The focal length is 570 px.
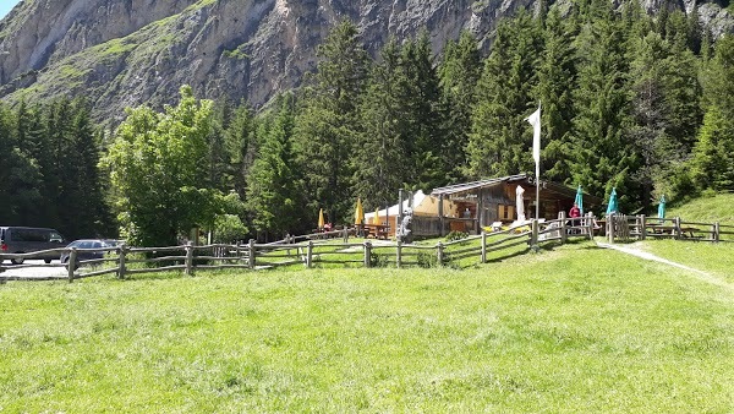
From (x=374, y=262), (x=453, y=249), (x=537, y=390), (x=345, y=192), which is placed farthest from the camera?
(x=345, y=192)

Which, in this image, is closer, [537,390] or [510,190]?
[537,390]

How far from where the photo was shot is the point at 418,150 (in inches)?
1917

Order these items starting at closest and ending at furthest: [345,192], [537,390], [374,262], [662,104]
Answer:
[537,390]
[374,262]
[662,104]
[345,192]

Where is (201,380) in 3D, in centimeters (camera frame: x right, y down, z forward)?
(-223, 233, 763)

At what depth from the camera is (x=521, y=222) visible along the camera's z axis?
27.0m

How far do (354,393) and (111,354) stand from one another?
13.8ft

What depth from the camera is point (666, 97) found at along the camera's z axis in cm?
4169

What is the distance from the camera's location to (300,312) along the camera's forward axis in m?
11.8

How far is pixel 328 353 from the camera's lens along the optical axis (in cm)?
891

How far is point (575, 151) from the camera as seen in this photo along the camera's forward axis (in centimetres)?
3953

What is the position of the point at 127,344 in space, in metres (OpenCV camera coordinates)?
(-3.98, 2.29, 9.45)

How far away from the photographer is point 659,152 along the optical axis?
38.3 metres

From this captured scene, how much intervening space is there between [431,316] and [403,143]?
126ft

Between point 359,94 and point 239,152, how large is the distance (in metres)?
19.8

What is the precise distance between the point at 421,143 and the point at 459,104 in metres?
9.28

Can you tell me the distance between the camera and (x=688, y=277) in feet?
51.8

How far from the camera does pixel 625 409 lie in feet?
21.0

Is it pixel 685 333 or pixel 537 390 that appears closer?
pixel 537 390

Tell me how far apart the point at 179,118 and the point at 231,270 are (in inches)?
534

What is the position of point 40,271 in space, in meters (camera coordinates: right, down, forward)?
(-12.72, 2.51, 22.14)

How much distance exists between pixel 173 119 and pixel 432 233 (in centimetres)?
1514

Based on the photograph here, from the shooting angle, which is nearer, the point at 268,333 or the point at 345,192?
the point at 268,333
